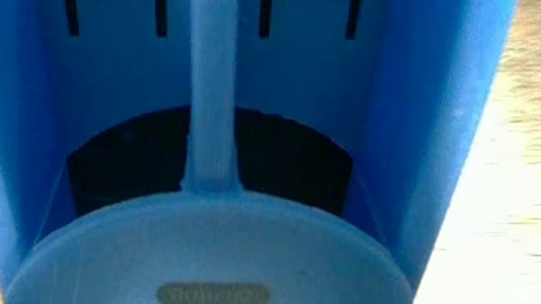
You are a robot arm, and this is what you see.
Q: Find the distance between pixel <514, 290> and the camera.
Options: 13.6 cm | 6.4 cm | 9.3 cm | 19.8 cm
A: 13.6 cm
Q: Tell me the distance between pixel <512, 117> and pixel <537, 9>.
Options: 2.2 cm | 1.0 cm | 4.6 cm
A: 2.2 cm
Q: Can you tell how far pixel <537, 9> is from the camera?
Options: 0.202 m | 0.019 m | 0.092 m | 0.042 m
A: 0.092 m
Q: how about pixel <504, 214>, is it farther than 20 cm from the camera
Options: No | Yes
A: No
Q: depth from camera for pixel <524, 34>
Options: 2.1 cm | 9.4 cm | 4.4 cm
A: 9.4 cm
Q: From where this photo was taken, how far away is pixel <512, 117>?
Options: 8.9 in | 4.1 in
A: 4.1 in
